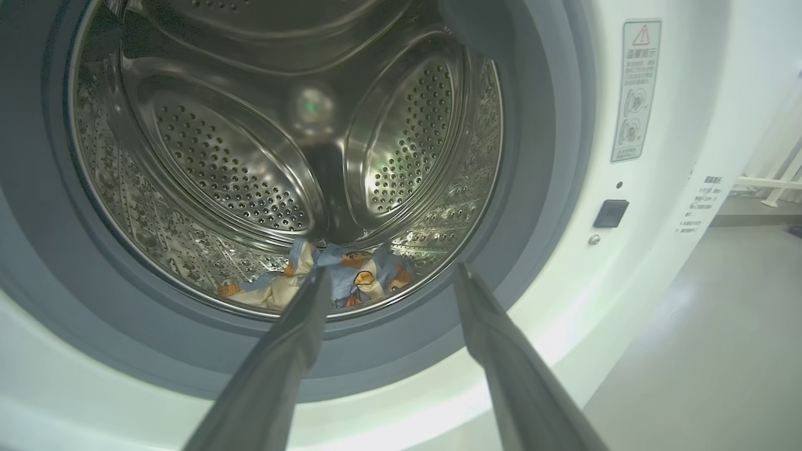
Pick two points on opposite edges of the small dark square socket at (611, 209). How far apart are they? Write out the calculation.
Real size ≈ 2.2 cm
Edges: (603, 227), (617, 199)
Size in pixels = √((617 - 603)² + (227 - 199)²) = 31 px
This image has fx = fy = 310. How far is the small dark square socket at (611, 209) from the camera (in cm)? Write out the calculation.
Distance from the camera = focal length × real size / size in pixels = 310 × 2.2 / 31 = 22.0 cm
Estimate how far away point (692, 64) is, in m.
0.167
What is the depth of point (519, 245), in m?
0.224
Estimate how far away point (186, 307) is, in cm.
24.2
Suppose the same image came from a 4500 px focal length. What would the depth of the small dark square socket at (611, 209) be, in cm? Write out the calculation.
Distance from the camera = focal length × real size / size in pixels = 4500 × 2.2 / 31 = 319.4 cm
